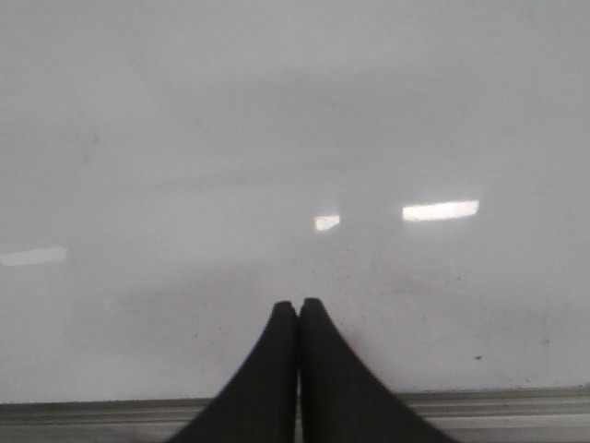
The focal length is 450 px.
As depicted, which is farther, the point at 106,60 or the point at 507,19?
the point at 106,60

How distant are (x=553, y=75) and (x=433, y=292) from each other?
0.09 m

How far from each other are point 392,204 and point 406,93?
40 millimetres

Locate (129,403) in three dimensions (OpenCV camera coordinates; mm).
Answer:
(-70, 80, 189)

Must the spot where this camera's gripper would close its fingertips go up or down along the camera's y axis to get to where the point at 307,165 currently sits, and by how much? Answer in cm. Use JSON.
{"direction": "up", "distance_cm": 4.9}

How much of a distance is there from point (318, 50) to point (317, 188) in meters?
0.05

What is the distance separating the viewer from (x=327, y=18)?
0.17m

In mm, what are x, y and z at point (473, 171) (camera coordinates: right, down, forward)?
(62, -14, 161)

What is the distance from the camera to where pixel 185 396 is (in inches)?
7.34

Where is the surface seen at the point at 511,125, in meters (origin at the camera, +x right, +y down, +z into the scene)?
(0.074, -0.030, 0.158)

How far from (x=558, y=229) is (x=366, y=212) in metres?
0.07

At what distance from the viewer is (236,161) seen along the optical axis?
0.18 meters

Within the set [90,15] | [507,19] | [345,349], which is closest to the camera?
[345,349]

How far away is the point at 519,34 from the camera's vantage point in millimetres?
155

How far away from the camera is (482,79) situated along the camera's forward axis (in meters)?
0.16

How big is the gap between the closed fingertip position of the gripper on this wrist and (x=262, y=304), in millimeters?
63

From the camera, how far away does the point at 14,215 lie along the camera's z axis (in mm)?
190

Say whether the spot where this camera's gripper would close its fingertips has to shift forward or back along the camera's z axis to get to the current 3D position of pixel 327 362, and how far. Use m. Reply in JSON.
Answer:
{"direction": "back", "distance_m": 0.034}

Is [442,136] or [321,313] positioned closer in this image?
[321,313]

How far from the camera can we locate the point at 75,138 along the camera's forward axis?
18.5 centimetres

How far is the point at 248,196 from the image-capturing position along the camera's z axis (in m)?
0.18

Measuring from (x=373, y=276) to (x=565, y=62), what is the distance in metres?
0.10

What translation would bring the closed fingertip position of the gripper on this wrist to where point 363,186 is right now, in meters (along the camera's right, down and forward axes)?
(0.024, -0.041, 0.051)

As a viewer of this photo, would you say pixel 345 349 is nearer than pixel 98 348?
Yes

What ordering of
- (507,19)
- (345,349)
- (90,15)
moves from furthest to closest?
(90,15)
(507,19)
(345,349)

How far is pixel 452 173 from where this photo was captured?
0.532 feet

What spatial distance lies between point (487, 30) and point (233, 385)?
0.14m
